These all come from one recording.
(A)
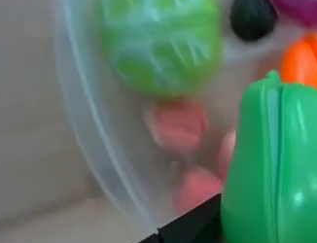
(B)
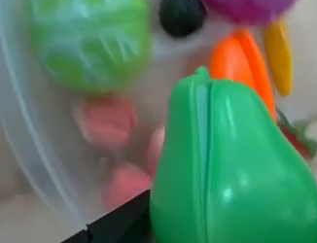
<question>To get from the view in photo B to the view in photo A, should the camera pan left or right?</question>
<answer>Left</answer>
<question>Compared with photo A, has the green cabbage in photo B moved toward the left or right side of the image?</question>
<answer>Left</answer>
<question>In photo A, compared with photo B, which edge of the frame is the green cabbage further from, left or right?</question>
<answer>Left</answer>
